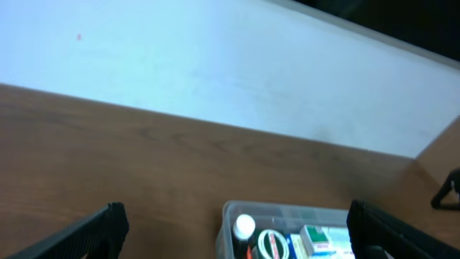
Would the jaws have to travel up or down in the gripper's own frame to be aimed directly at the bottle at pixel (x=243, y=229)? down
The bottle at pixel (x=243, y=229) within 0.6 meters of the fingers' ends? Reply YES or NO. YES
